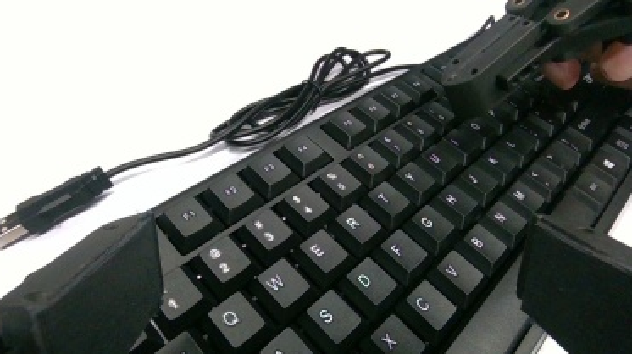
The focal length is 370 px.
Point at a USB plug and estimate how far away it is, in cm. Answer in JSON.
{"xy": [46, 209], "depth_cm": 14.1}
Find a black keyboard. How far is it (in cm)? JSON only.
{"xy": [339, 248], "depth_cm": 13.3}
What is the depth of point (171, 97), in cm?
20.6
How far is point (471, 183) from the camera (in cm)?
16.2
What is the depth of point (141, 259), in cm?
8.1
